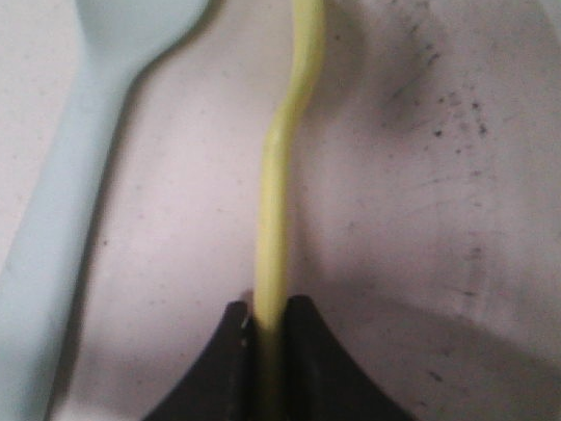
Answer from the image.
Which is at less depth: pixel [112, 377] or pixel [361, 371]? Answer in a sentence.

Comparing pixel [112, 377] with pixel [361, 371], the nearer to the camera is pixel [361, 371].

Report the depth value at pixel [171, 195]. Give it in centimetres. Round it. Answer in a sentence.

Relative to the camera, pixel [171, 195] sits at a depth of 12 centimetres.

Now find how far pixel [392, 411] is from pixel [199, 27]. Give it in centimetres. Round it. Answer in a sentence.

A string stretched from pixel [199, 27] to pixel [392, 411] would measure 9 centimetres.

Say the depth of pixel [199, 27]. Give it in centimetres. Round it. Tell me briefly.

The picture puts pixel [199, 27] at a depth of 12 centimetres.

Which is closer to where the photo was taken from, pixel [392, 411] or pixel [304, 38]? Answer in a sentence.

Checking pixel [392, 411] against pixel [304, 38], the one with less depth is pixel [392, 411].

